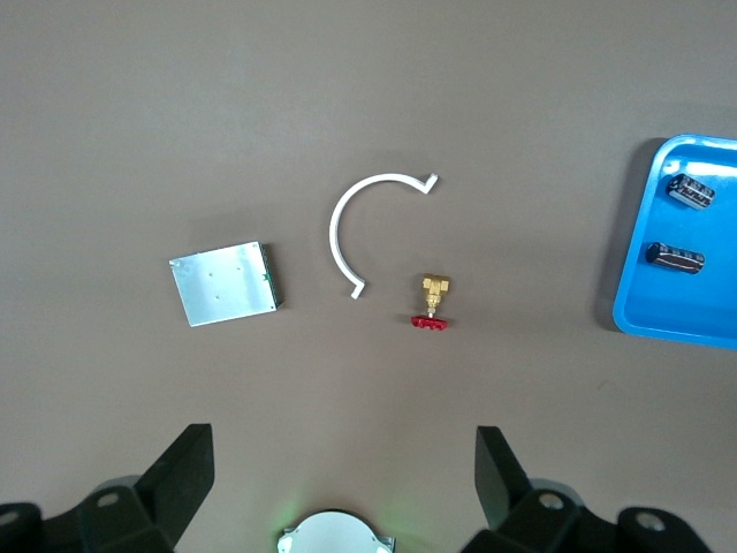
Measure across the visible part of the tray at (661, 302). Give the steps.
Actual span: about 26.4 cm
Edges: (673, 339), (700, 136)
Apparent span = sqrt((700 - 673)^2 + (339 - 136)^2) = 205 px
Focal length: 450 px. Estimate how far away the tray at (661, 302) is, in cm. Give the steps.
Distance = focal length * actual span / apparent span = 450 * 26.4 / 205 = 58.0 cm
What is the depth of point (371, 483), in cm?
71.4
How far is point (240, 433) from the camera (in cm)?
70.6
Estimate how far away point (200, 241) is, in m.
0.638
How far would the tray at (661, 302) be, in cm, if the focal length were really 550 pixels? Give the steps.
Distance = focal length * actual span / apparent span = 550 * 26.4 / 205 = 70.8 cm
